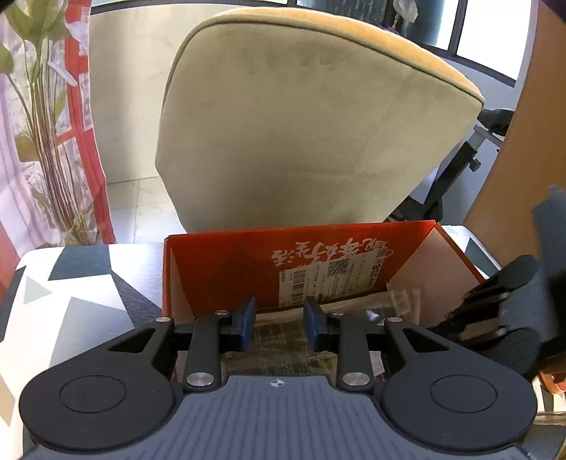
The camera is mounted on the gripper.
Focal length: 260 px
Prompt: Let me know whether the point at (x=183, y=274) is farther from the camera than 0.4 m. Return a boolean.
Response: false

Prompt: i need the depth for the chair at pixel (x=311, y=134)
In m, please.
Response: 0.263 m

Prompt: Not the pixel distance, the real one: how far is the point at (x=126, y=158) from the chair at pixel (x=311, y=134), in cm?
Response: 145.4 cm

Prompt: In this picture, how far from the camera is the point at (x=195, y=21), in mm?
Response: 949 mm

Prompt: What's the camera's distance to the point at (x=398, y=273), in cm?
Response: 33.7 cm

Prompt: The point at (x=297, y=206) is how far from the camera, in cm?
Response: 36.7 cm

